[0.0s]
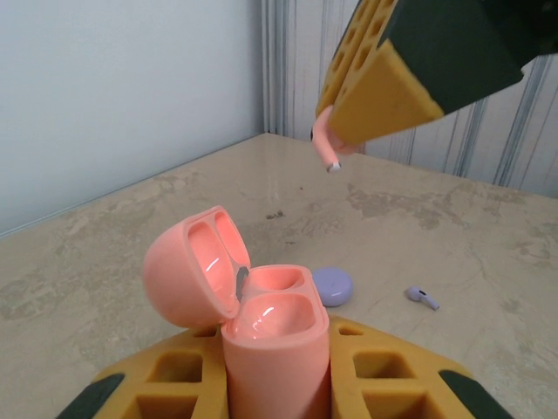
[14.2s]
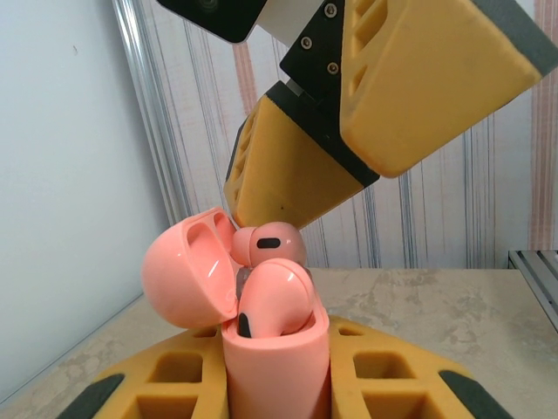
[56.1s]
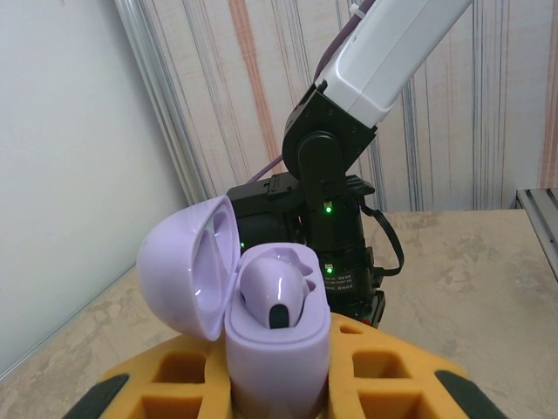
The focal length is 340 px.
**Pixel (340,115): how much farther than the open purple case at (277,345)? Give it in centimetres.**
20.0 cm.

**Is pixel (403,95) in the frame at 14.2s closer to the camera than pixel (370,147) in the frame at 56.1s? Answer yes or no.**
Yes.

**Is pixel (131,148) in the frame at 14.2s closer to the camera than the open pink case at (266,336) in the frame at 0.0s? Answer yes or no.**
No.

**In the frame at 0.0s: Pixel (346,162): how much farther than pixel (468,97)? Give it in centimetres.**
58.0 cm.

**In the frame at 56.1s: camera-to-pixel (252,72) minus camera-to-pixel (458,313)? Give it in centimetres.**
31.2 cm.

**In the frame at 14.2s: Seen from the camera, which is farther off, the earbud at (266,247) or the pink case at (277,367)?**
The earbud.

